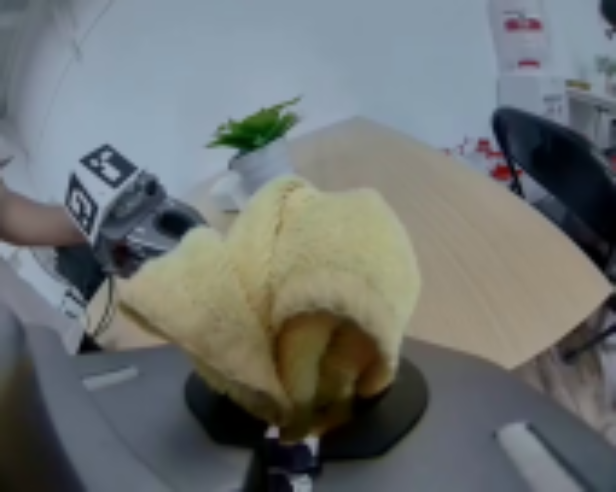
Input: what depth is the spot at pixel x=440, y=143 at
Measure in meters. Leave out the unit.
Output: 0.799
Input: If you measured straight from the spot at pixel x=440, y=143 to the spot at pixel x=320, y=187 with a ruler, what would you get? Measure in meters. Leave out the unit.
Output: 0.965
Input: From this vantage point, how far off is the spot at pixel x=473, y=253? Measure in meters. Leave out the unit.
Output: 0.114
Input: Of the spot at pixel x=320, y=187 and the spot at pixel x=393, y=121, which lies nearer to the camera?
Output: spot at pixel x=320, y=187
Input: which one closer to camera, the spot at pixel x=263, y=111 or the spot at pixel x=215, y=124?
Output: spot at pixel x=263, y=111
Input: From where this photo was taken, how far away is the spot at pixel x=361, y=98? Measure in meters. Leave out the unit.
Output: 0.711
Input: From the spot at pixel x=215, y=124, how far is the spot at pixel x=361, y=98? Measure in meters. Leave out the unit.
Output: 0.737
